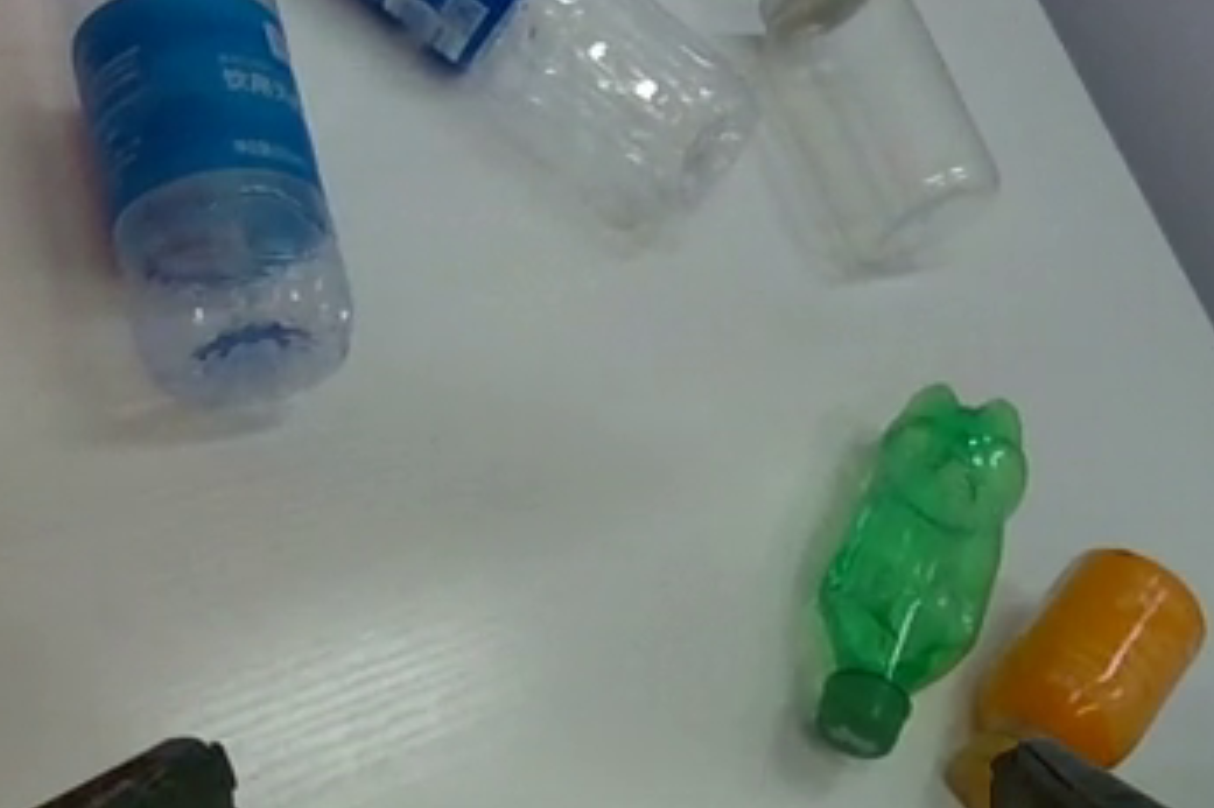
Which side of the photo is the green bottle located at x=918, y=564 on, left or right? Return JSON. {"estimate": "right"}
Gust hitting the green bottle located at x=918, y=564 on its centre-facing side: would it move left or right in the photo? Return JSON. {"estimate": "right"}
